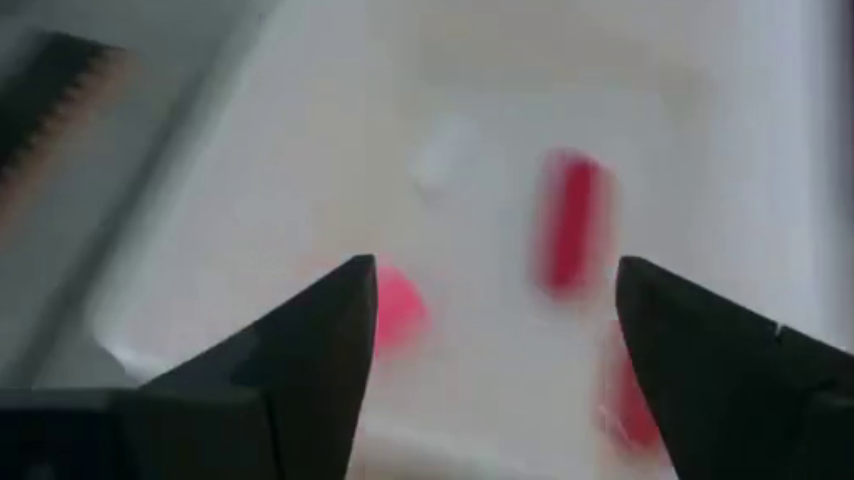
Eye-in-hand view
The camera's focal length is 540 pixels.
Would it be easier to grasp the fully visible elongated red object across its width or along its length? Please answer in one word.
Width
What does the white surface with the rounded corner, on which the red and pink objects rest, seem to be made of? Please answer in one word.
Plastic
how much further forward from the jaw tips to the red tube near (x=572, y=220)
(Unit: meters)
around 0.330 meters
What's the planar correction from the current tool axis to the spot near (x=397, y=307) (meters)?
left 0.056 meters and down 0.201 meters
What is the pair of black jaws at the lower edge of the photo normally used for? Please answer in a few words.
Gripping and picking up objects
